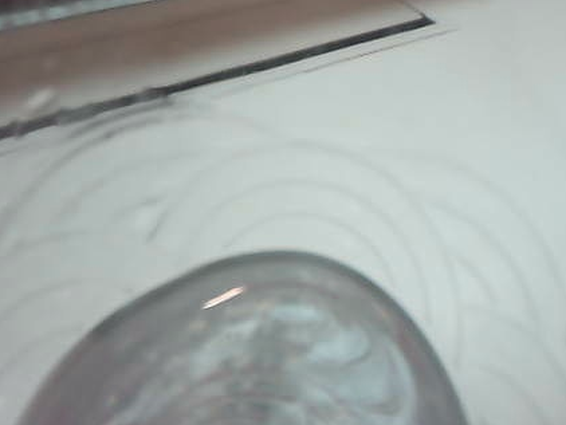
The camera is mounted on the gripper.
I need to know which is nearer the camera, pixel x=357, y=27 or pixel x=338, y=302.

Pixel x=338, y=302.

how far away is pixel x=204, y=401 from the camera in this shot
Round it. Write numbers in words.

Twenty-five centimetres.

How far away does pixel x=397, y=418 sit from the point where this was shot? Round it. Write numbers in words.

Twenty-four centimetres.

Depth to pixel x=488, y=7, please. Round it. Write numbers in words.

Fifty-two centimetres.

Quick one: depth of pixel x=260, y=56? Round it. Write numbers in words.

Forty-five centimetres.

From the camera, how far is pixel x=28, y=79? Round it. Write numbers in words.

Forty-three centimetres.

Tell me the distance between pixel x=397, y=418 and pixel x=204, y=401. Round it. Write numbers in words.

Eight centimetres.

